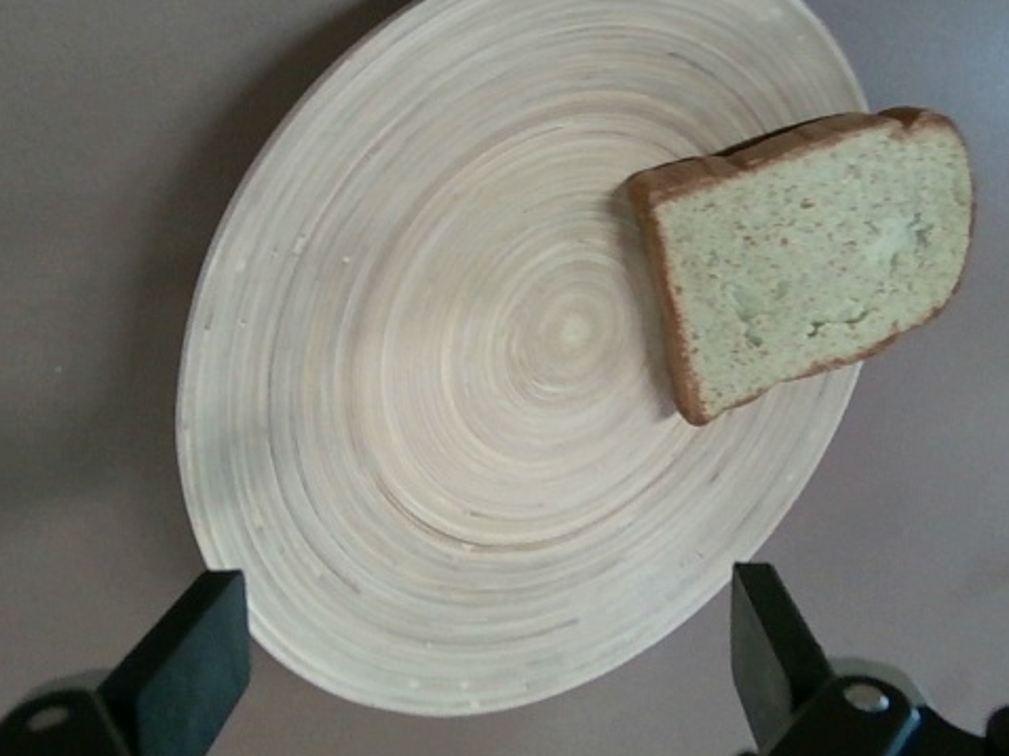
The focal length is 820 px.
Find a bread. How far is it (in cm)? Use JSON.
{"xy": [807, 243], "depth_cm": 33.2}
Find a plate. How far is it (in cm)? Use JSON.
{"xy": [461, 495], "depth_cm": 32.4}
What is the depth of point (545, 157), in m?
0.294
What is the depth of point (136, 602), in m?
0.283
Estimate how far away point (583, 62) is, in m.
0.279
